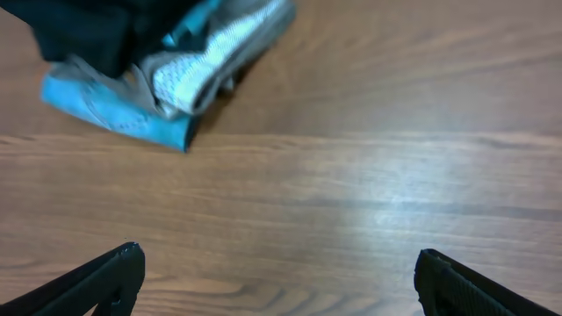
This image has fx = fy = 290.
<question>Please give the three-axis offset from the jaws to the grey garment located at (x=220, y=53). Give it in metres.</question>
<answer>0.060 m left; 0.042 m up; 0.228 m forward</answer>
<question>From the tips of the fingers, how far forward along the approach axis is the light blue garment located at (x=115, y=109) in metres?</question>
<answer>0.240 m</answer>
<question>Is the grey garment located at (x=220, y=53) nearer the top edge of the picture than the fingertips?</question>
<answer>yes</answer>
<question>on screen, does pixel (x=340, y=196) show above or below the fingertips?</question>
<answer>above</answer>
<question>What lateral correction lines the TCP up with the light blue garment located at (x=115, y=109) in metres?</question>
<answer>0.188 m left</answer>
